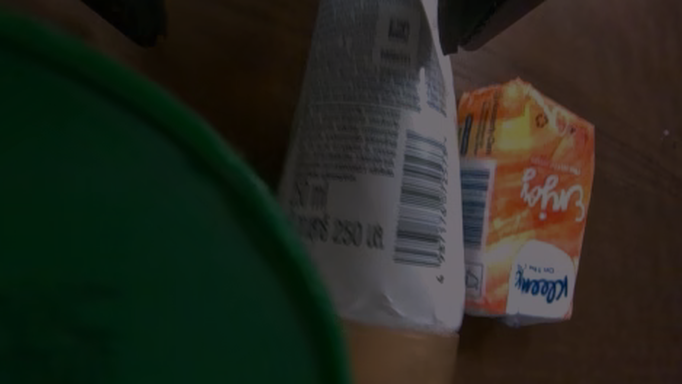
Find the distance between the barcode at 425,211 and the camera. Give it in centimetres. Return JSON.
{"answer_cm": 9.3}
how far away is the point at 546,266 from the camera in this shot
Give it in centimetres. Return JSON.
{"answer_cm": 16.3}
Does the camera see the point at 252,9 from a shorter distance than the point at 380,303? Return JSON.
{"answer": false}
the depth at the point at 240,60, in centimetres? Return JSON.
{"answer_cm": 12.1}
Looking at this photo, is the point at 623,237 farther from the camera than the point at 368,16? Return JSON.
{"answer": true}
